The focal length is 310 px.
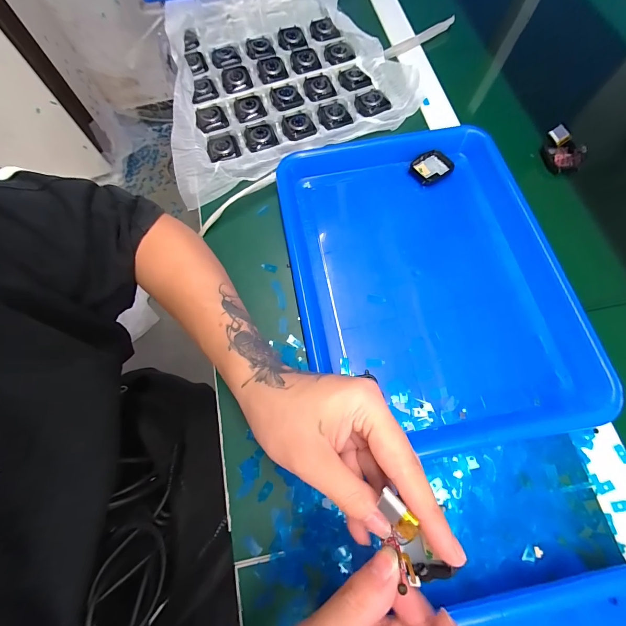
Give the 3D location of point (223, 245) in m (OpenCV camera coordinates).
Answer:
(-0.105, -0.079, 0.359)

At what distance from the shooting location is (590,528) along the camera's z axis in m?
0.246

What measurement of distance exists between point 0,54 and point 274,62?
3.302 feet

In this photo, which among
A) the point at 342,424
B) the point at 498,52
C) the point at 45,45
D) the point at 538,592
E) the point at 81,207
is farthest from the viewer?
the point at 45,45

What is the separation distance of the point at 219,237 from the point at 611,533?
0.447 metres

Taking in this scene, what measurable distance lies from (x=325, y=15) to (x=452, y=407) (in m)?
0.565

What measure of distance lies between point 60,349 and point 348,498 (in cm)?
26.0

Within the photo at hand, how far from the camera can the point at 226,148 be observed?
380mm

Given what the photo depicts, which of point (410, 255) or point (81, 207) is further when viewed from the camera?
point (410, 255)

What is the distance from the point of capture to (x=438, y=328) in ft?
0.996

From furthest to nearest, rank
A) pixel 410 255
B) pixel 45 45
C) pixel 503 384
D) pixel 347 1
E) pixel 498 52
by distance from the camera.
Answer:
pixel 45 45, pixel 498 52, pixel 347 1, pixel 410 255, pixel 503 384

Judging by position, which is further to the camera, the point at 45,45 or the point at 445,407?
the point at 45,45

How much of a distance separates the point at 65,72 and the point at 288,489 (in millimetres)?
1499

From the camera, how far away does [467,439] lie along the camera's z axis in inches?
9.79

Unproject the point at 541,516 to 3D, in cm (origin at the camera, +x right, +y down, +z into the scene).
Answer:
(18.6, 16.5, 25.0)

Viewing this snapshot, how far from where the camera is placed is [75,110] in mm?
1045

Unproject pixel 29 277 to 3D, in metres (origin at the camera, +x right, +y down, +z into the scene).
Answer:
(-0.216, -0.027, 0.235)

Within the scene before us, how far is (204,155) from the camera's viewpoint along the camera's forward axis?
0.377m

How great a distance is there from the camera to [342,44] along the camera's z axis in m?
0.435

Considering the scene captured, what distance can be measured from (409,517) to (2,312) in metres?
0.297

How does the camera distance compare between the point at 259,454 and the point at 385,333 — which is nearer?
the point at 259,454

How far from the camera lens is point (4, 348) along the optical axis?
228mm

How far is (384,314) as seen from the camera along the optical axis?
31.0 cm
